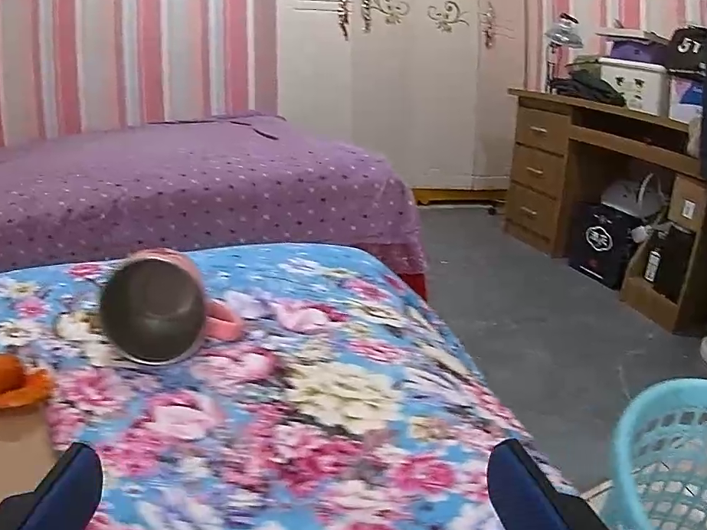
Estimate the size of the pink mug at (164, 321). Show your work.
Physical span ≈ 8.2 cm
Edges: (122, 259), (188, 357)
Span in pixels = √((188 − 122)² + (357 − 259)²) = 118 px
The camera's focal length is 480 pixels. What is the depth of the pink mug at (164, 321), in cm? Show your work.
Depth = focal length × physical span / span in pixels = 480 × 8.2 / 118 = 33.4 cm
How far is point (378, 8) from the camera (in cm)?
208.4
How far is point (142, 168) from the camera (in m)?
1.079
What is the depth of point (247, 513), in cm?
21.3
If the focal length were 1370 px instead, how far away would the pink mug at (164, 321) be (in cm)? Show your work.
Depth = focal length × physical span / span in pixels = 1370 × 8.2 / 118 = 95.2 cm
